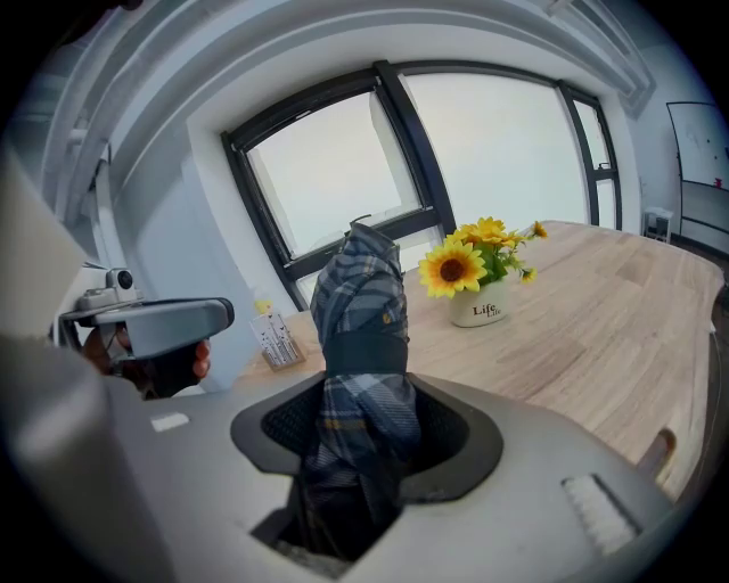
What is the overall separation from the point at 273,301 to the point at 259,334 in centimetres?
41.6

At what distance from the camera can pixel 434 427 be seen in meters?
0.071

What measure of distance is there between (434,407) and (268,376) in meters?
0.446

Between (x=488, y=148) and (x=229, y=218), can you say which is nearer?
(x=229, y=218)

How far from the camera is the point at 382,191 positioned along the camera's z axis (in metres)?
0.831

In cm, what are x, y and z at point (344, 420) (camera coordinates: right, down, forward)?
(-1.1, 7.0, 7.7)

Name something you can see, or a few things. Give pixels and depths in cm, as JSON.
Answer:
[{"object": "umbrella", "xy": [362, 331], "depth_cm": 9.4}, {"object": "sunflower pot", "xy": [484, 300], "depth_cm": 25.3}]

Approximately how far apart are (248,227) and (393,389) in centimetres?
94.8

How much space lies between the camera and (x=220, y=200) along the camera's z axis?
554mm

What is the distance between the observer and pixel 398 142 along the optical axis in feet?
2.338

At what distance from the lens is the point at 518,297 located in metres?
0.284

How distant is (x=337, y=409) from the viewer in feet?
0.263

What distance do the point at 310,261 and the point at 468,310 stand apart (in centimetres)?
79.1

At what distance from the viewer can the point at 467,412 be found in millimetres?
56

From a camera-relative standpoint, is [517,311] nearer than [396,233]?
Yes

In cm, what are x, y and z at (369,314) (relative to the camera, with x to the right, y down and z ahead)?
(0.2, 1.5, 9.5)

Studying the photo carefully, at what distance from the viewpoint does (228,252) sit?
560 millimetres

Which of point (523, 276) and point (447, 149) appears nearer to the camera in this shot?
point (523, 276)
